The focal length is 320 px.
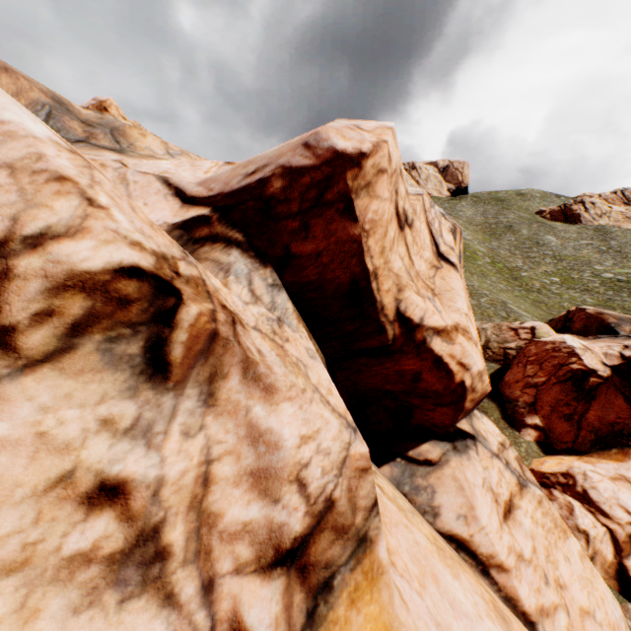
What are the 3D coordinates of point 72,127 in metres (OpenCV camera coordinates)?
(-9.44, -7.29, 12.25)

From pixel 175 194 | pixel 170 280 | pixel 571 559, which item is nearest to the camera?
pixel 170 280

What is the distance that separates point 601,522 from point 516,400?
7509 mm

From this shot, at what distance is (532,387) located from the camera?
59.5 feet

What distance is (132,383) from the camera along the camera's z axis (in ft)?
12.4

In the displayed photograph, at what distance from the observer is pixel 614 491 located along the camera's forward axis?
1202 centimetres

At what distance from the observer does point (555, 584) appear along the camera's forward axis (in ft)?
27.5

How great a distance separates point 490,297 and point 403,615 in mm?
32441

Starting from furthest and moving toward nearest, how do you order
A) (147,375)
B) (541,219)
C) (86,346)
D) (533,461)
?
(541,219) → (533,461) → (147,375) → (86,346)

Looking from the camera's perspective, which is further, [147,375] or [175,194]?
[175,194]

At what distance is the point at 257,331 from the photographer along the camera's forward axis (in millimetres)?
5426

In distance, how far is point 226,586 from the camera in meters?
3.79

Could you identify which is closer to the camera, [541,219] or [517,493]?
[517,493]

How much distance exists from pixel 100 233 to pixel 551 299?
1709 inches

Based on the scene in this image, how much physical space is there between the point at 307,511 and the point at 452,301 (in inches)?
292

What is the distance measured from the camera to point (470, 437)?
32.1ft

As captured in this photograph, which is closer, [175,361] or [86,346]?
[86,346]

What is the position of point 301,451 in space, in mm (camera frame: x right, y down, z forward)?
(-215, 2039, 4746)

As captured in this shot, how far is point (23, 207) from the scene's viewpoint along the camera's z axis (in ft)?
11.7

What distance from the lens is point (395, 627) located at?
435cm

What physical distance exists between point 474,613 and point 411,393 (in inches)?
169

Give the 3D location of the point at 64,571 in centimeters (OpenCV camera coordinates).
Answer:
(-249, 254, 313)

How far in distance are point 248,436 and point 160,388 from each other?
135 cm
